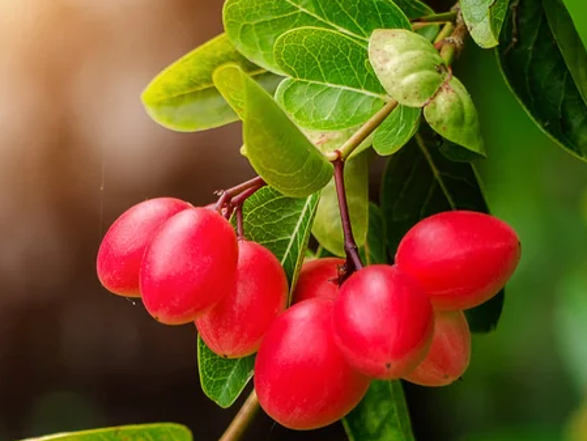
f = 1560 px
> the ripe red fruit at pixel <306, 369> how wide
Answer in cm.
Roughly 1.7 cm
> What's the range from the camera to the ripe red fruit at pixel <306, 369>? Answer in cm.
Roughly 23.0 cm
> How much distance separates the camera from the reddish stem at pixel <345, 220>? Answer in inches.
Roughly 9.4 in
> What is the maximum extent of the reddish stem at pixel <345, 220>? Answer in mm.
Roughly 18 mm
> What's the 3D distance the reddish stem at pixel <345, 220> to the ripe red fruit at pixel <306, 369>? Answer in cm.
Roughly 2.4 cm
